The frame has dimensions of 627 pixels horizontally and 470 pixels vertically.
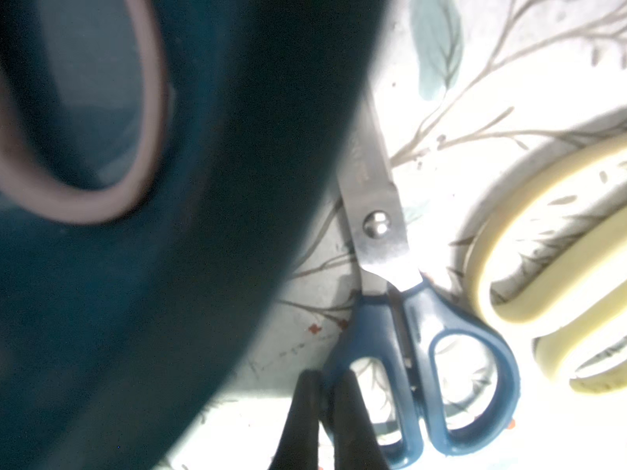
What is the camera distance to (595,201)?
73 millimetres

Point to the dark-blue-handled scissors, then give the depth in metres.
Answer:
(379, 227), 0.070 metres

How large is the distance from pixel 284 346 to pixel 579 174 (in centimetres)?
9.9

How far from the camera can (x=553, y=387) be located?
91 millimetres

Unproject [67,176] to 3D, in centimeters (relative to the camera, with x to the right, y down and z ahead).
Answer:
(-6.3, -1.4, 7.0)

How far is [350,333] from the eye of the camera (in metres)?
0.079

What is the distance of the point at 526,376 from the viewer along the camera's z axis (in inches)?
3.79

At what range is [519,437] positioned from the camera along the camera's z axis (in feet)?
0.354

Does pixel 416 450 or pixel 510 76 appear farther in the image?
pixel 416 450

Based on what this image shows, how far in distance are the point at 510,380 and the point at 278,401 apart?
0.258 feet

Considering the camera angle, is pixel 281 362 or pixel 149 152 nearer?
pixel 149 152

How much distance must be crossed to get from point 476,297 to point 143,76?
10.6 cm

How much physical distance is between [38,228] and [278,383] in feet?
0.271

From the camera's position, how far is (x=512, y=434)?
10.7 cm

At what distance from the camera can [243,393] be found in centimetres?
9.6

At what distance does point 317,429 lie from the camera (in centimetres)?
6.9

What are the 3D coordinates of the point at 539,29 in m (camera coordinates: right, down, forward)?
(0.054, -0.046, 0.060)
